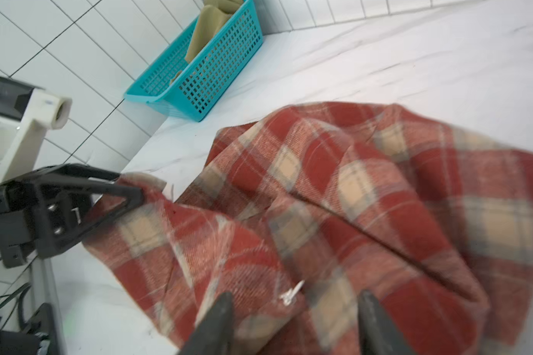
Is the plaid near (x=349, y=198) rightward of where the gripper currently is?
yes
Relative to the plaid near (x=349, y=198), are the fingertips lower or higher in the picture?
lower
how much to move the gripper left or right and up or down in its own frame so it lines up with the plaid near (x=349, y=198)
right: 0.044 m; down: 0.040 m
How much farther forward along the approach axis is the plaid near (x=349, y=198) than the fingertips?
0.120 m
